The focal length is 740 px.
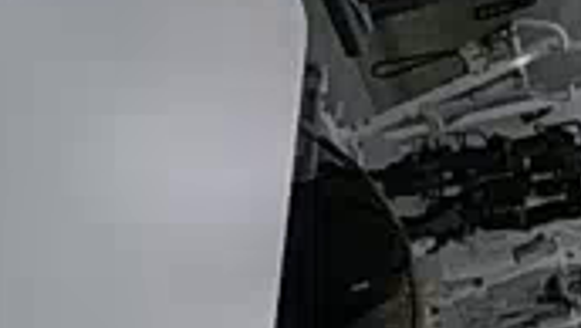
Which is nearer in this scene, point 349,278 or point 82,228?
point 82,228

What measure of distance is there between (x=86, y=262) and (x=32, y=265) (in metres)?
0.050

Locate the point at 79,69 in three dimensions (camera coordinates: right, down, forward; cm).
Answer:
(-13.4, -6.0, 45.1)

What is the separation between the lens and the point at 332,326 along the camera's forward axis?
147.3 centimetres

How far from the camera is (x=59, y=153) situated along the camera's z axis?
0.410 m

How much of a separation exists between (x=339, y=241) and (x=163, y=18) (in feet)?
3.058

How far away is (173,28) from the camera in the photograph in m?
0.606

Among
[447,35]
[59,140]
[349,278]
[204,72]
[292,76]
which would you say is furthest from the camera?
[447,35]

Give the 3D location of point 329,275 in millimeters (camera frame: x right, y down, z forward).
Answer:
(69, 215, 1424)

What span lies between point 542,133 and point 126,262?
288.7 cm

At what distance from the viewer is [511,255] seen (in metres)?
5.143

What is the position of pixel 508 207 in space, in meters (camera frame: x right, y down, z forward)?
(0.928, 0.195, 3.327)

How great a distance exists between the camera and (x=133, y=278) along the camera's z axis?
460 mm

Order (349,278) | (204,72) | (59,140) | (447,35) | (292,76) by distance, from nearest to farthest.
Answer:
(59,140), (204,72), (292,76), (349,278), (447,35)

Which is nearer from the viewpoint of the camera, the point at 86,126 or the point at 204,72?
the point at 86,126

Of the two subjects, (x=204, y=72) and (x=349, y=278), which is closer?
(x=204, y=72)

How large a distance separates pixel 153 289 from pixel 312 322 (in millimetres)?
1020

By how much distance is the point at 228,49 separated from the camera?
71.7 centimetres

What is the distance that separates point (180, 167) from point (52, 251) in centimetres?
18.4

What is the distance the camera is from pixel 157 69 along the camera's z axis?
55.7cm

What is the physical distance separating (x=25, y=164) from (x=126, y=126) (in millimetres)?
121

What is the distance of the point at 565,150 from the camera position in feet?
10.042

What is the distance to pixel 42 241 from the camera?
1.238 ft
